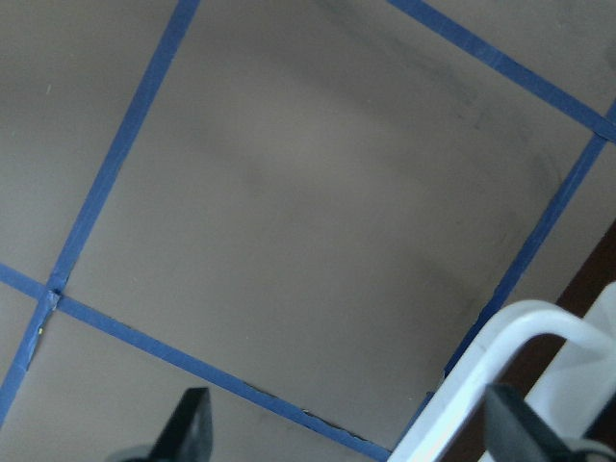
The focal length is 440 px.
Tell me the distance between the camera and point 257,107. Use centimetres. Number only. 24.8
Say which is more distant from the camera: point 553,448 or point 373,48. point 373,48
Let me know whether point 42,237 is farther from the camera than 10 cm. True or false? true
Depth estimate for point 191,262, please. Use centimetres. Number only. 26.3
50 cm: is point 560,73 farther than that from the camera? True or false? false
What distance separates point 486,121 from the camera? Use centimetres. Number only. 25.6
Please give distance of point 373,48 from point 553,448. Use centimetres. Number only. 20.7
